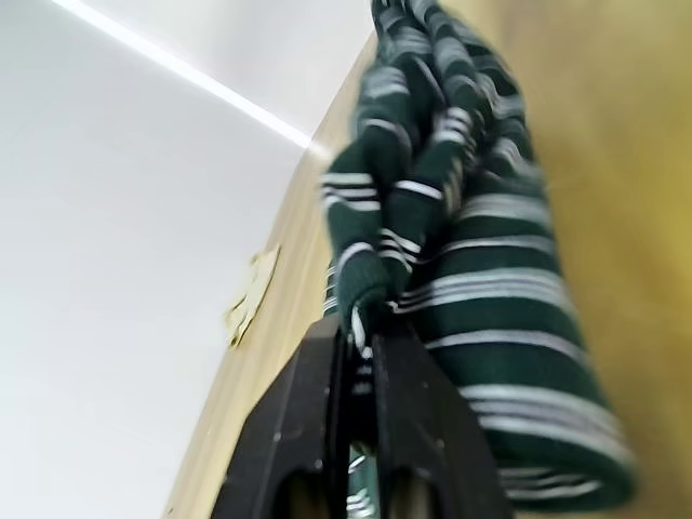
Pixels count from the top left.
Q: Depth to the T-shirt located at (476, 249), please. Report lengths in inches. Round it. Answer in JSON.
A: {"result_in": 4}
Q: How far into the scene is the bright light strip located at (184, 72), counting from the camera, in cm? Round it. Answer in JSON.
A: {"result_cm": 83}
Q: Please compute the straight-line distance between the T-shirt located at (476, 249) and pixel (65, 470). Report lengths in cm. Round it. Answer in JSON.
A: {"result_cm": 69}
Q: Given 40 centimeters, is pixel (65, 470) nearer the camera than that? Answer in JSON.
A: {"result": false}
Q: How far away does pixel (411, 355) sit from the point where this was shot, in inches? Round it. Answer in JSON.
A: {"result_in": 3}
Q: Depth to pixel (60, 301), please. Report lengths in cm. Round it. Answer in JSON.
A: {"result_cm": 56}
